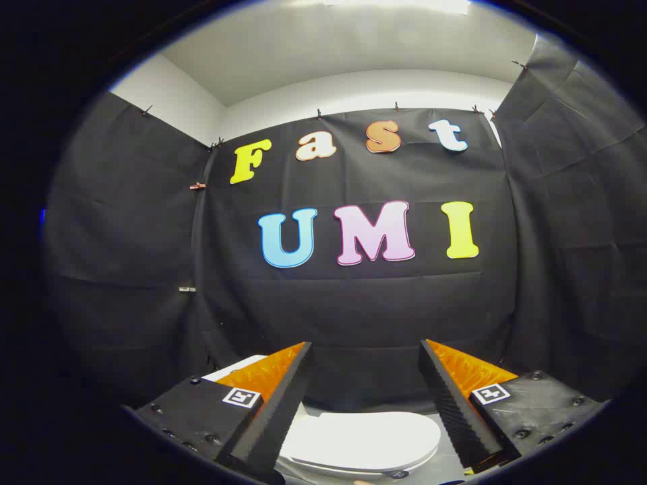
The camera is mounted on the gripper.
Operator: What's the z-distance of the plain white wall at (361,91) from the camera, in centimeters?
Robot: 137.9 centimeters
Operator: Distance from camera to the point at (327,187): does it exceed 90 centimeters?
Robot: Yes
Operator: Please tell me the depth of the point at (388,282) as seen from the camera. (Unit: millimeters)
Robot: 870 millimeters
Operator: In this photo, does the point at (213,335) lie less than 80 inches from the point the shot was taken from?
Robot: Yes
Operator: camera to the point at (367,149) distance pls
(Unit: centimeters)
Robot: 111.9 centimeters
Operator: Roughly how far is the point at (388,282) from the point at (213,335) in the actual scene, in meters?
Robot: 1.076 meters
